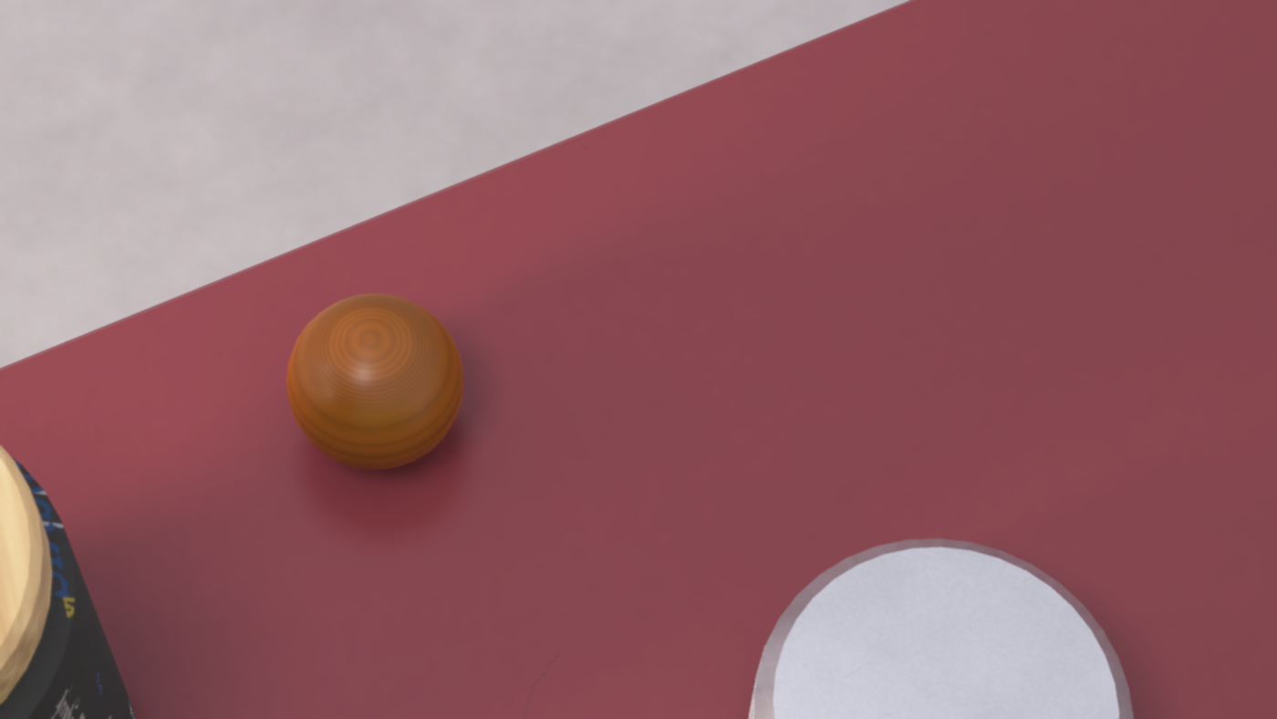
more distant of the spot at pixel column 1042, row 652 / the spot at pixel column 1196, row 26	The spot at pixel column 1196, row 26
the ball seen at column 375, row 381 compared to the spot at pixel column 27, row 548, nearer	The spot at pixel column 27, row 548
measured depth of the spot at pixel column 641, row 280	68.3 centimetres
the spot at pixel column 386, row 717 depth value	62.5 centimetres
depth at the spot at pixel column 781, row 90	71.1 centimetres
